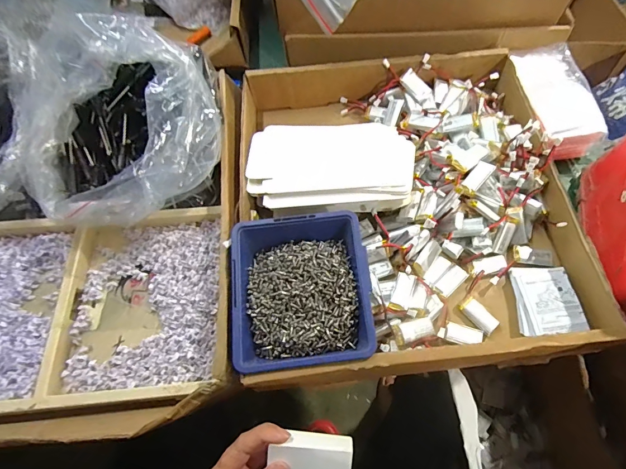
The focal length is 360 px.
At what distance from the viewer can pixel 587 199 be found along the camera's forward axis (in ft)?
1.266

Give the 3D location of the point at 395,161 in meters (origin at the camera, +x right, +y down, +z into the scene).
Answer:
(0.090, -0.077, 0.380)

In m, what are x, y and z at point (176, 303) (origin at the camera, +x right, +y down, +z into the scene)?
(-0.135, 0.071, 0.376)

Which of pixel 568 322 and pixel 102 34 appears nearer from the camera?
pixel 568 322

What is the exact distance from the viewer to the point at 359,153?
397 millimetres

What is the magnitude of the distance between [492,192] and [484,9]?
0.823 feet

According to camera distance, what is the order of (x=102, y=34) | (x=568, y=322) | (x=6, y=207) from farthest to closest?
(x=6, y=207)
(x=102, y=34)
(x=568, y=322)

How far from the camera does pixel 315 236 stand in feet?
1.209

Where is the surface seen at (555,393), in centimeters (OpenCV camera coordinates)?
(59.4, 38.8, 79.8)

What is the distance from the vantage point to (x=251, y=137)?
0.433m

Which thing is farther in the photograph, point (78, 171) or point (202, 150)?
point (78, 171)

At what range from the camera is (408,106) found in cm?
44.5

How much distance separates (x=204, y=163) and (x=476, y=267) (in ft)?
1.015

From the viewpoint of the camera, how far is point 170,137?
374 millimetres

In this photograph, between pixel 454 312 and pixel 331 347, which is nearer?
pixel 331 347

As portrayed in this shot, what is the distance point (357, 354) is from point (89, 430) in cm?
23.5

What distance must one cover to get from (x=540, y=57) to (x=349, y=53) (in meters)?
0.263

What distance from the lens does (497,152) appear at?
39.6 centimetres

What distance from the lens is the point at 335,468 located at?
0.288 m

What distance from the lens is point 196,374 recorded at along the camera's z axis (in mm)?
348

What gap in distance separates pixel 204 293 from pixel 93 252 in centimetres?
14.1

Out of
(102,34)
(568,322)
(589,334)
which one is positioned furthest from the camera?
(102,34)

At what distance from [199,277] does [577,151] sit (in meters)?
0.472
